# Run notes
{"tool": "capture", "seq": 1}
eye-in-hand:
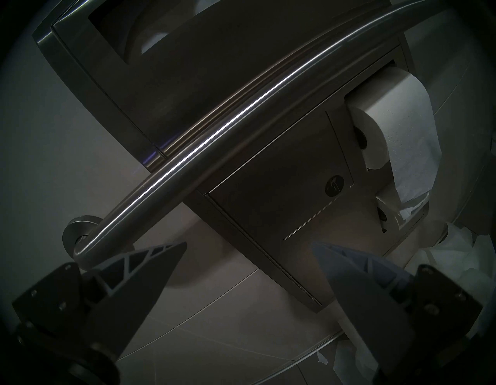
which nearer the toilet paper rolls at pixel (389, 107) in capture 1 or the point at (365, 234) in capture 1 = the toilet paper rolls at pixel (389, 107) in capture 1
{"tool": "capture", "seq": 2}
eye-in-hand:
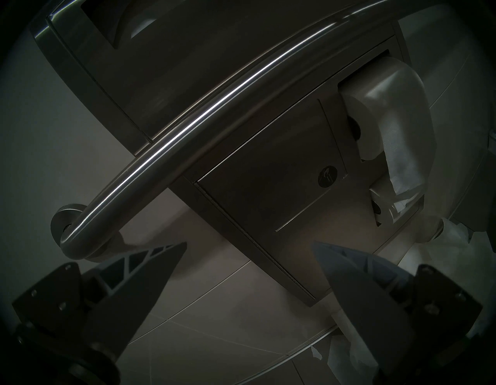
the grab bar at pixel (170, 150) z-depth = 155 mm
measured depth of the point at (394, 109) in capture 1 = 219 mm
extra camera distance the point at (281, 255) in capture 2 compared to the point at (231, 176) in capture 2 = 93 mm
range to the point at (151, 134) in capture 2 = 195 mm
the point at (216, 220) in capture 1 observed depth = 265 mm
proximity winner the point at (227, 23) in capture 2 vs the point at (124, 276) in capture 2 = the point at (124, 276) in capture 2
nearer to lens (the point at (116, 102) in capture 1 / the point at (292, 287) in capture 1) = the point at (116, 102) in capture 1
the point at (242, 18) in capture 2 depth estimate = 173 mm
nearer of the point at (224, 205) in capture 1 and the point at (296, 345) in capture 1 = the point at (224, 205) in capture 1
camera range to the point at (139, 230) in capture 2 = 250 mm
